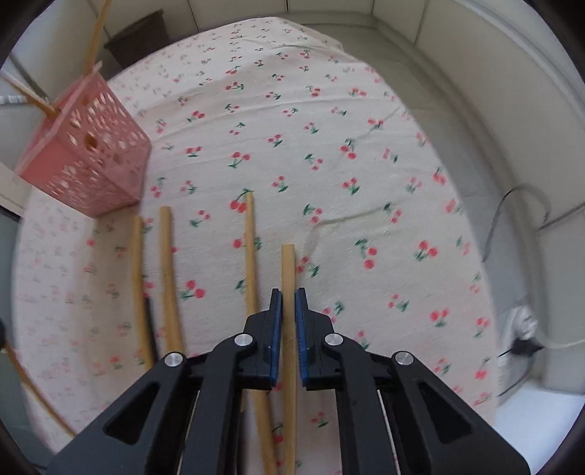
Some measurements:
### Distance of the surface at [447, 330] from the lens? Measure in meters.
~0.11 m

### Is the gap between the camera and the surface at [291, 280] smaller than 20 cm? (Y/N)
Y

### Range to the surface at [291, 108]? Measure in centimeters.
~16 cm

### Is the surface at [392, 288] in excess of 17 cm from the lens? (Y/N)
N

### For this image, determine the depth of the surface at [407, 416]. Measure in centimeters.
~4 cm

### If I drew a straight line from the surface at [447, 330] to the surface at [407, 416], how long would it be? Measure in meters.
~0.10 m

